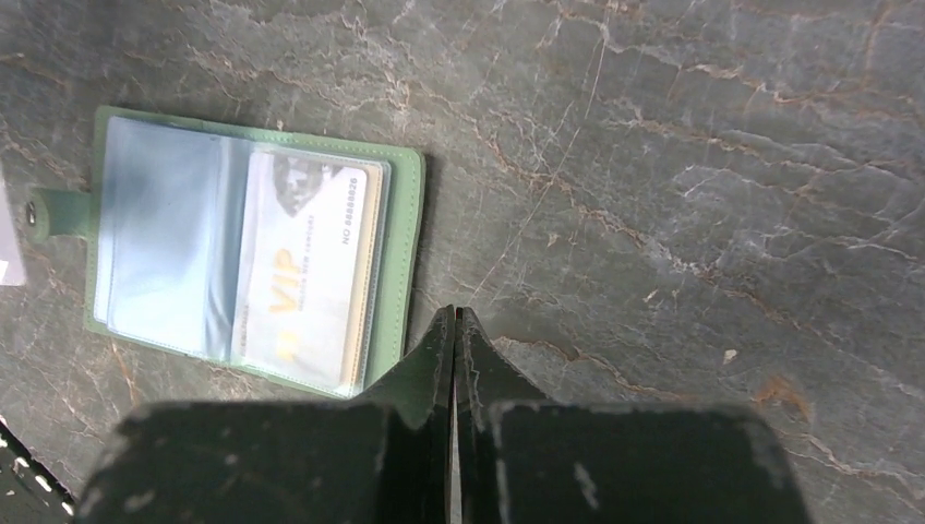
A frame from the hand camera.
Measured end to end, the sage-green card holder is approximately 15.1 centimeters.
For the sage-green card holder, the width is 10.0 centimeters.
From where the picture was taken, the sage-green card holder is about 19.1 centimeters away.
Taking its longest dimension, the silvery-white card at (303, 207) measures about 9.1 centimeters.
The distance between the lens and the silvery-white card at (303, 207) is 18.3 centimeters.
